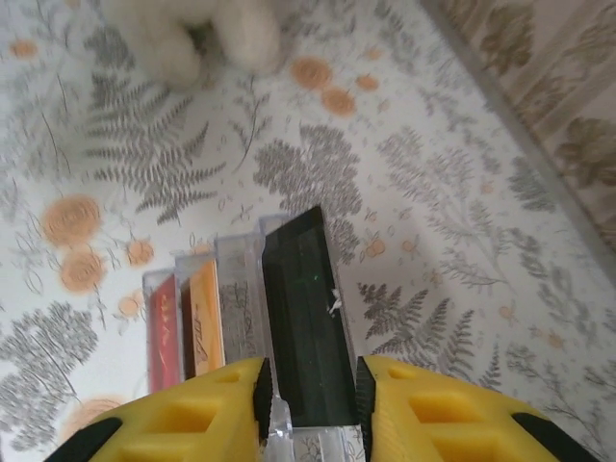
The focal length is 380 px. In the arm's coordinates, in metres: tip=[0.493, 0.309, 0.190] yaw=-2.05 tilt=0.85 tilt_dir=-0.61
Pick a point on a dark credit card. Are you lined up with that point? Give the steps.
Dark credit card: pixel (303, 319)
Going straight down, the gripper lands at: (288, 381)
Offset right in the picture ≈ 0.005 m
Offset up in the picture ≈ 0.025 m
Picture right, in the arm's axes = (cos(yaw), sin(yaw)) = (cos(-2.05), sin(-2.05)) = (-0.461, -0.887)
Picture up, in the arm's axes = (-sin(yaw), cos(yaw)) = (0.887, -0.461)
Move = offset right × picture right + offset up × picture up = 0.005 × (-0.461, -0.887) + 0.025 × (0.887, -0.461) = (0.020, -0.016) m
Target = tip + move = (0.493, 0.309) + (0.020, -0.016) = (0.513, 0.293) m
Length of the move = √(0.020² + (-0.016)²) = 0.026 m
Lined up (within 0.02 m)? 0.026 ≥ 0.02, so no
